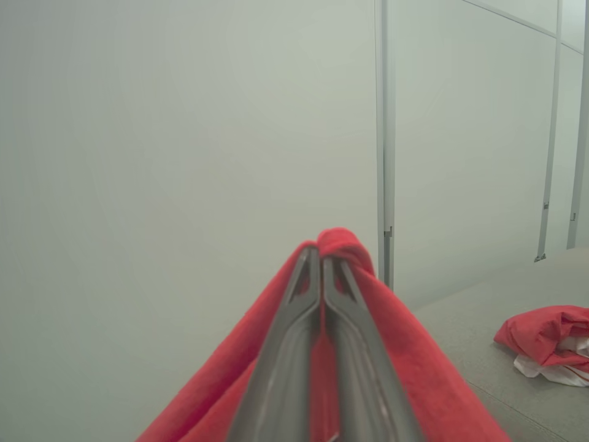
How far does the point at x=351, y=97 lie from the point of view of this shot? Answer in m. 0.808
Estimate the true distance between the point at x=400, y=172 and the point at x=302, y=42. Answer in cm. 46.2
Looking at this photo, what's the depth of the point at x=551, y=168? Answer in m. 1.306
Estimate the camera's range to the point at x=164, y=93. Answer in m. 0.618
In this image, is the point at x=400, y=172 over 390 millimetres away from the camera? yes
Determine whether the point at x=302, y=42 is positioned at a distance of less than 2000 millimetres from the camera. yes
